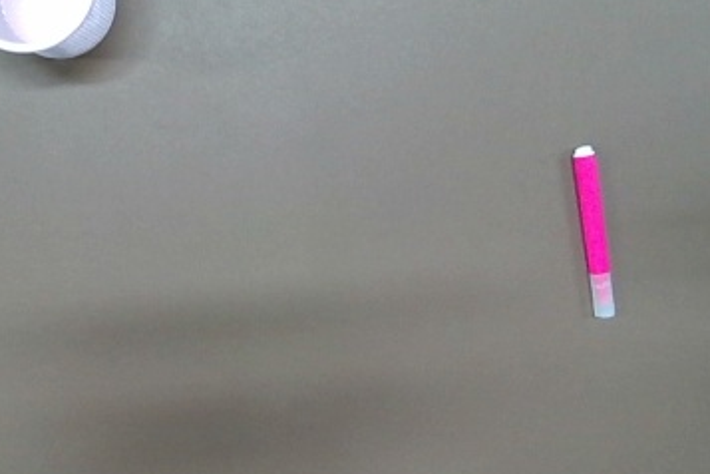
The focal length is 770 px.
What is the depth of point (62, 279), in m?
0.58
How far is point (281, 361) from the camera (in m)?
0.60
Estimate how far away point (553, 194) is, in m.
0.58
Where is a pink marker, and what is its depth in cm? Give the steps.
Position in the image: (583, 160)
Opposite edges: (582, 146), (607, 317)
Apparent size = √((607 − 582)² + (317 − 146)²) = 173 px
Physical size ≈ 13.5 cm
Depth = focal length × physical size / apparent size = 770 × 13.5 / 173 = 60.1 cm
